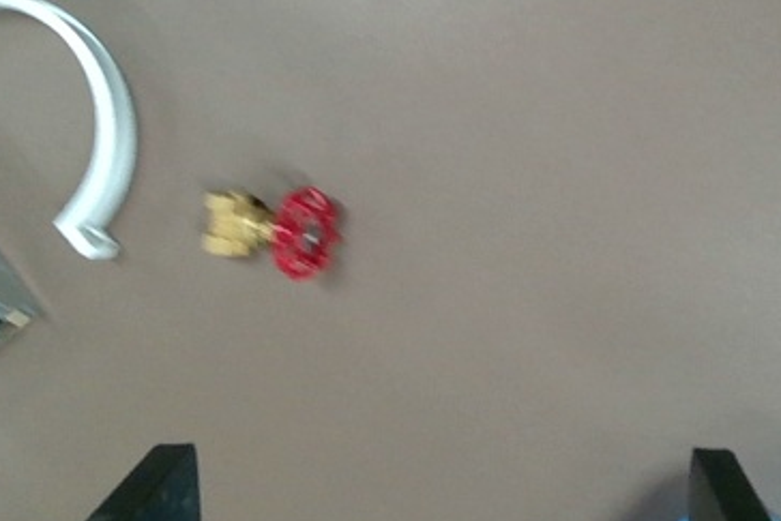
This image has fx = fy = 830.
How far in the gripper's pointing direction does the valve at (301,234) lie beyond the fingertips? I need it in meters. 0.291 meters.
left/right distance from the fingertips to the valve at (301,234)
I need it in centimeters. Left by 9.6 centimeters.
